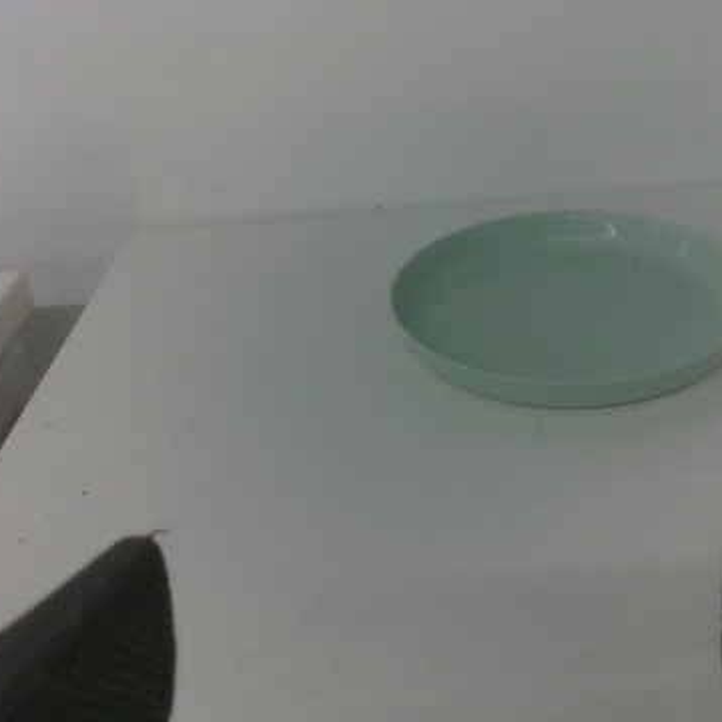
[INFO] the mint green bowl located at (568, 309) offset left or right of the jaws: 3.0 inches right
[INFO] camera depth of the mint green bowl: 18.9 inches
